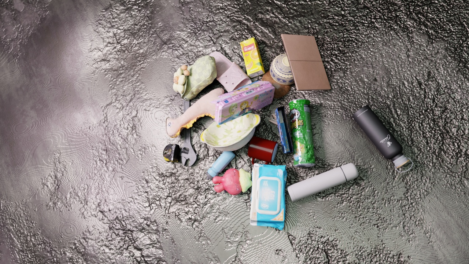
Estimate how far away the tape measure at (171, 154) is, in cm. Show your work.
Opposite edges: (171, 144), (171, 161)
Real size across the view: about 6.4 cm
Size in pixels = 161 - 144 = 17 px
Focal length: about 340 px
Depth = focal length * real size / size in pixels = 340 * 6.4 / 17 = 128.0 cm
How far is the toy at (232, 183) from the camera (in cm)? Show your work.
Opposite edges: (212, 182), (252, 182)
Real size across the view: about 13.5 cm
Size in pixels = 252 - 212 = 40 px
Depth = focal length * real size / size in pixels = 340 * 13.5 / 40 = 114.8 cm
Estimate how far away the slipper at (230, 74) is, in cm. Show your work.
Opposite edges: (211, 52), (240, 87)
Real size across the view: about 16.3 cm
Size in pixels = sqrt((240 - 211)^2 + (87 - 52)^2) = 45 px
Depth = focal length * real size / size in pixels = 340 * 16.3 / 45 = 123.2 cm
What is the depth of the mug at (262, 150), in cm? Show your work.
Opposite edges: (248, 150), (277, 150)
Real size across the view: about 9.9 cm
Size in pixels = 277 - 248 = 29 px
Depth = focal length * real size / size in pixels = 340 * 9.9 / 29 = 116.1 cm
